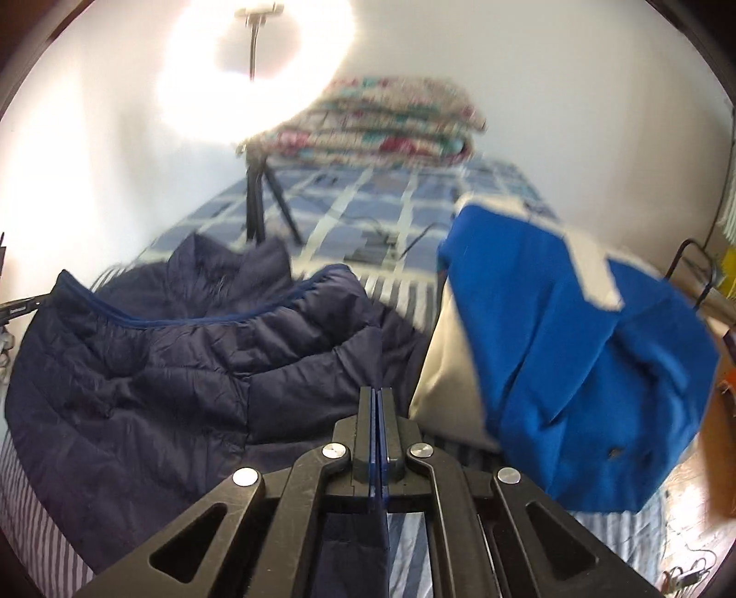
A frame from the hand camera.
Question: As seen in the photo, which lies farther from the camera: the tripod at column 255, row 202 or pixel column 457, row 307?
Answer: tripod at column 255, row 202

Question: how far away is pixel column 367, row 77 from the camera in this shot
(in centimetres)
Answer: 60.8

Question: How far off is pixel column 570, row 260 from whoever took this picture (centimetres)?
Answer: 19.5

Question: Quick sanity check: pixel column 467, row 221 more than 50 centimetres out from the camera?
Answer: no

Question: Can you tell me which is farther away, pixel column 429, row 284 or pixel column 163, row 158?
Answer: pixel column 163, row 158

Question: How far off is pixel column 336, row 146 from whoever took this picture (centimetres)?
Answer: 79.1

